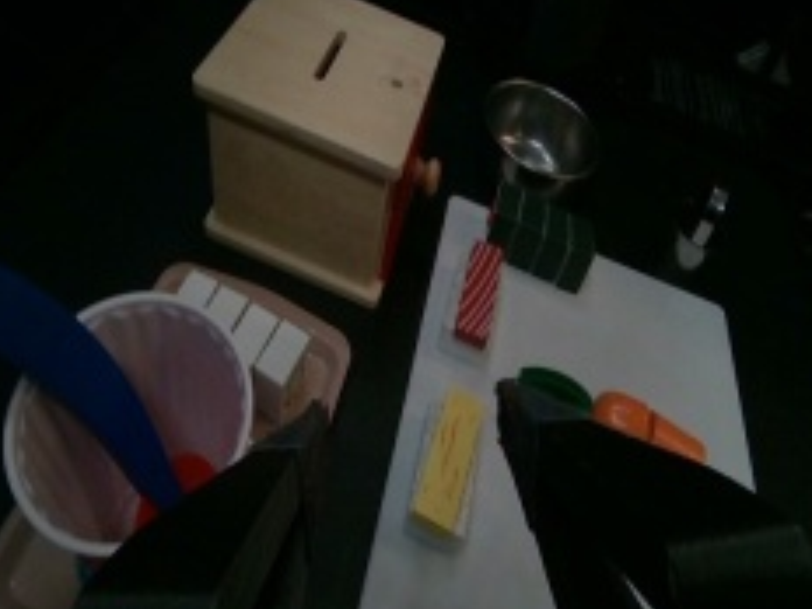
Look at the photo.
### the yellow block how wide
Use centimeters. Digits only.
2.6

